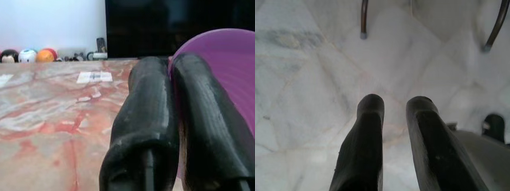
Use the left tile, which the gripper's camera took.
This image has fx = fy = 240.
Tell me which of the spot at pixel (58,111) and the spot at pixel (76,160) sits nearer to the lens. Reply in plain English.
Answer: Of the spot at pixel (58,111) and the spot at pixel (76,160), the one in front from the camera's view is the spot at pixel (76,160).
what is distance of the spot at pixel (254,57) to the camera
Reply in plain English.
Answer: The spot at pixel (254,57) is at a depth of 11.5cm.
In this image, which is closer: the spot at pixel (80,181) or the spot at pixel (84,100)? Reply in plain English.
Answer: Between the spot at pixel (80,181) and the spot at pixel (84,100), the one more in the foreground is the spot at pixel (80,181).
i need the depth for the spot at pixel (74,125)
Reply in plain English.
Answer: The picture puts the spot at pixel (74,125) at a depth of 44.8cm.
